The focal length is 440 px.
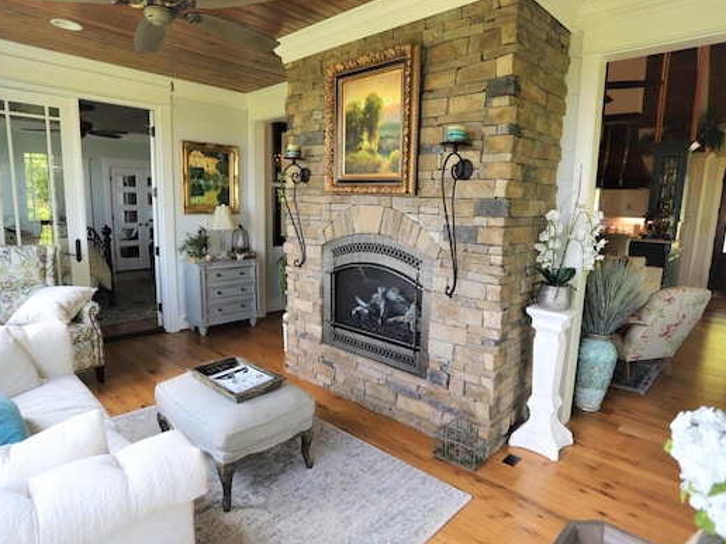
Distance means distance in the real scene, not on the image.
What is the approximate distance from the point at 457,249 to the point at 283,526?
5.68ft

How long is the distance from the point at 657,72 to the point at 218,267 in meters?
6.09

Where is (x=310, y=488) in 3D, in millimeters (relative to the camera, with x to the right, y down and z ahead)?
(-279, 1154, 2325)

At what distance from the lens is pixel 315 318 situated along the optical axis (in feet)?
11.7

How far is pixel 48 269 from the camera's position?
150 inches

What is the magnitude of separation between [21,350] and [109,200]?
250 inches

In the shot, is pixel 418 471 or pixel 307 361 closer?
pixel 418 471

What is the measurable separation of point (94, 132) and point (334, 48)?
5623mm

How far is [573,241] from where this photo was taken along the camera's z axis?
8.86ft

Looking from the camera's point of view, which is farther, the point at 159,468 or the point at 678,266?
the point at 678,266

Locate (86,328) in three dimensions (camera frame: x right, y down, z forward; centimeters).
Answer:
(-219, 45, 349)

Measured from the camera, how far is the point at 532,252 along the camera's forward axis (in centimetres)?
273

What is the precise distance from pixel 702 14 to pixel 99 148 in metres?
8.45

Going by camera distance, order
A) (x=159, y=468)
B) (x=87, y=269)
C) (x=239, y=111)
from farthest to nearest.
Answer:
(x=239, y=111), (x=87, y=269), (x=159, y=468)

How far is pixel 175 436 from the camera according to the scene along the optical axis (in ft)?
4.42

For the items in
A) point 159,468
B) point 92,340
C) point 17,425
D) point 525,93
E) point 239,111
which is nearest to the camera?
point 159,468

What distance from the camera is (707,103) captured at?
273 inches

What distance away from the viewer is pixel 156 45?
8.47 ft

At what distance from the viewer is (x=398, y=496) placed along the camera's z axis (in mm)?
2256

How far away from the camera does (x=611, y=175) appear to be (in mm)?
5945

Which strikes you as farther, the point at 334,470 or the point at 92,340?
the point at 92,340

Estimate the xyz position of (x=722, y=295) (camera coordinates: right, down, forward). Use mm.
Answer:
(6222, 413, 7446)

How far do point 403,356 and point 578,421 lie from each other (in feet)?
4.37
